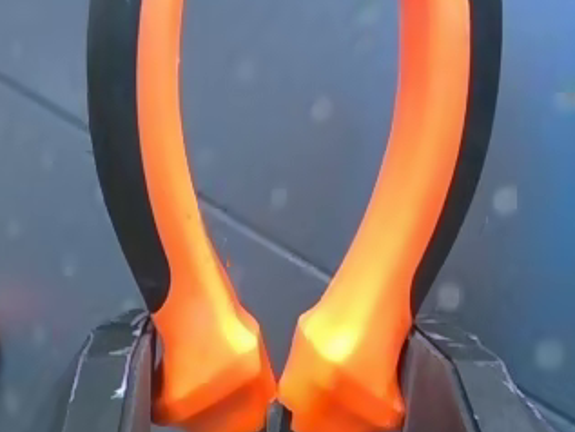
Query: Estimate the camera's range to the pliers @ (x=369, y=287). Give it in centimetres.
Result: 12.6 cm
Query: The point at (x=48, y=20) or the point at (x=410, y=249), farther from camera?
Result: The point at (x=48, y=20)
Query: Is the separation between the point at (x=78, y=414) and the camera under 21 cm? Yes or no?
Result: Yes
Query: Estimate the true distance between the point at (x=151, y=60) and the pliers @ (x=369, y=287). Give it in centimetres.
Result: 5.2 cm
